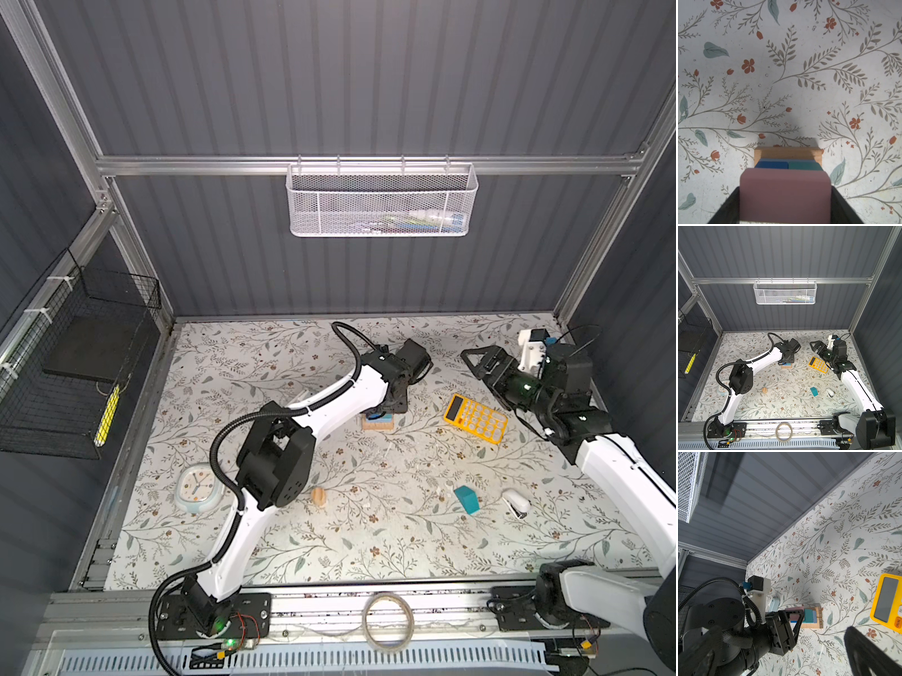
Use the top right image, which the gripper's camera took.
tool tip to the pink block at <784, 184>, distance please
1.4 centimeters
